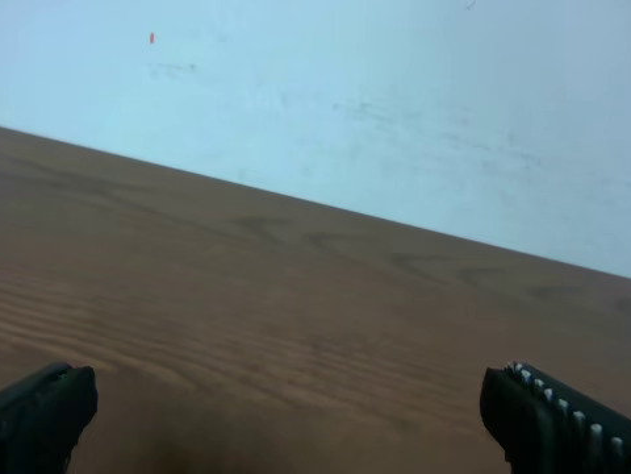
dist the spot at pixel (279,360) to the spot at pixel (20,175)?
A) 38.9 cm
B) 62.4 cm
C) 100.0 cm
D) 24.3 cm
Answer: A
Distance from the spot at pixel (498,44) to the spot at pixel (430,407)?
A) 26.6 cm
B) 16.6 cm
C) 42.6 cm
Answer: C
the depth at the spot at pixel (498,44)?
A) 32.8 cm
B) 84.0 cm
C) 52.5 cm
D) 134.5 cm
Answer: C
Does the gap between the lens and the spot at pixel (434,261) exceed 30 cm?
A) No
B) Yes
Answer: B
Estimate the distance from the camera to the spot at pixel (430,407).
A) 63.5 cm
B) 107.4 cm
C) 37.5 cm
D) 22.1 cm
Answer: C
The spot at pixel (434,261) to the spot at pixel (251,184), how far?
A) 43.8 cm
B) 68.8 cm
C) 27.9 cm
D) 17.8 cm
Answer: C
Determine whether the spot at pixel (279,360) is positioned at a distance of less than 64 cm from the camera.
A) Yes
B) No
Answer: A
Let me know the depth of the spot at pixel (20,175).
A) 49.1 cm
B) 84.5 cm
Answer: A
